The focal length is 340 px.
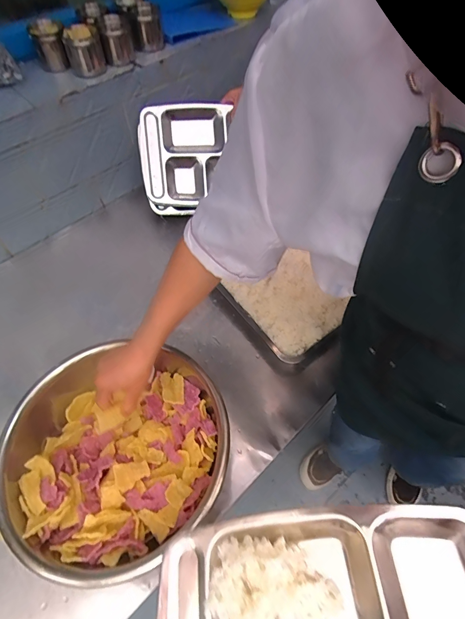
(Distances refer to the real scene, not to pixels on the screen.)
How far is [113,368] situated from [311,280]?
46.9 cm

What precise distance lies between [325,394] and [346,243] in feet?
1.664

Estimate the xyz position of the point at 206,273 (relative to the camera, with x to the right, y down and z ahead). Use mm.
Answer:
(-37, -52, 482)

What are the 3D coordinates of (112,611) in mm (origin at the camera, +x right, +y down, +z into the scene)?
(-185, 469, 522)

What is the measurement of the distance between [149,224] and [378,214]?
0.808 metres

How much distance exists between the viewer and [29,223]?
847 millimetres

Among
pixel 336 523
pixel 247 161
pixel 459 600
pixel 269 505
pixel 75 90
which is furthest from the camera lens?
pixel 269 505

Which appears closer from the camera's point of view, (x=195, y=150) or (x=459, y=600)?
(x=459, y=600)

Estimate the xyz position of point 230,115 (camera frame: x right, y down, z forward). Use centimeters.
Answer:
(-0.7, -52.8, 91.9)

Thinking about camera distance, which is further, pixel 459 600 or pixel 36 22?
pixel 36 22

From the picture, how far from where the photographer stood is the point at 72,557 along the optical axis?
454 mm

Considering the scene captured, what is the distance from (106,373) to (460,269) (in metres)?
0.455

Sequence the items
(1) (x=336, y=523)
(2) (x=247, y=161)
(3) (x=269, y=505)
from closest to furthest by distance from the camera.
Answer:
1. (2) (x=247, y=161)
2. (1) (x=336, y=523)
3. (3) (x=269, y=505)

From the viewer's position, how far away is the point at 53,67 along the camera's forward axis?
833 mm

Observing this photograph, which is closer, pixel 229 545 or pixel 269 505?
pixel 229 545

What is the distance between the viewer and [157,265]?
0.884 metres

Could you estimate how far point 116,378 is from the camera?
50.1 centimetres

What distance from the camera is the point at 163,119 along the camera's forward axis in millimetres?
885

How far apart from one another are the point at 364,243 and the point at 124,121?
830 millimetres

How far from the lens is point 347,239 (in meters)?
0.265

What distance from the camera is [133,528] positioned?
0.497 m

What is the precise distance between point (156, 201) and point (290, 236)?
67.4 centimetres

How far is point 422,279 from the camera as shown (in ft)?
0.791
